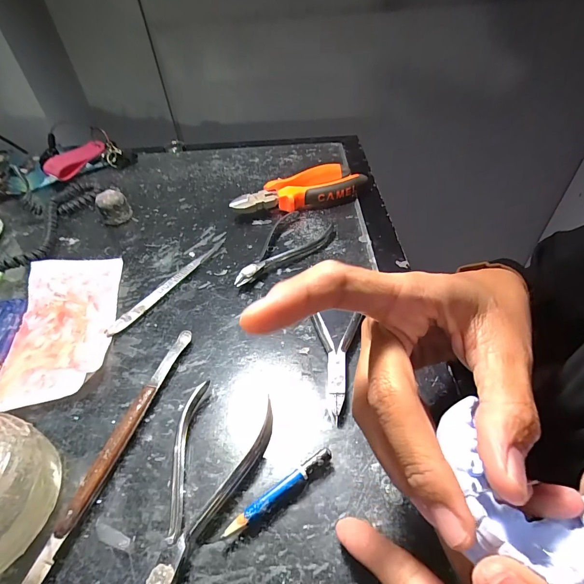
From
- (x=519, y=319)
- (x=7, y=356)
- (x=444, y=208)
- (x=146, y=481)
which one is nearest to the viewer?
(x=519, y=319)

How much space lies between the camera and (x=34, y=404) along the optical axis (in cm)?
22.7

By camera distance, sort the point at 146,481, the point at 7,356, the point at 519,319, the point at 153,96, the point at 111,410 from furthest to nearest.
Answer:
1. the point at 153,96
2. the point at 7,356
3. the point at 111,410
4. the point at 146,481
5. the point at 519,319

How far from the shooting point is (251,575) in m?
0.162

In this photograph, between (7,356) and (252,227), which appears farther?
(252,227)

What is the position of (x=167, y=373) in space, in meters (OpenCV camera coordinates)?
(-0.088, 0.057, 0.239)

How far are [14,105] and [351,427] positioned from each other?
69.6 centimetres

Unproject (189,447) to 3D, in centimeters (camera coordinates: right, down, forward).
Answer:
(-6.2, 9.3, 20.5)

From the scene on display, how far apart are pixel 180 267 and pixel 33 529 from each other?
212 millimetres

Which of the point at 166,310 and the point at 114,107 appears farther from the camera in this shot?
the point at 114,107

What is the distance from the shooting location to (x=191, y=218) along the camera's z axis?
1.265 ft

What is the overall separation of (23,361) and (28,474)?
0.119 meters

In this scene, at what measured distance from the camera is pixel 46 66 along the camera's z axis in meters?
0.645

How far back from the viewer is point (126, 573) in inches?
6.43

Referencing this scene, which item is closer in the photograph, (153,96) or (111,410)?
(111,410)

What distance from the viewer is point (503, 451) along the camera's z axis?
0.105m

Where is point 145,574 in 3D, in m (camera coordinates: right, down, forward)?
(-0.070, 0.135, 0.163)

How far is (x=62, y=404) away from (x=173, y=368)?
0.242 feet

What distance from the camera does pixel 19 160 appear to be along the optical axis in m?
0.503

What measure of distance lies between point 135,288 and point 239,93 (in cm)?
55.6

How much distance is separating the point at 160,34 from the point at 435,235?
0.867m

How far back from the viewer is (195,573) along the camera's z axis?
0.535 feet

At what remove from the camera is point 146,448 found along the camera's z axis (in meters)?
0.206
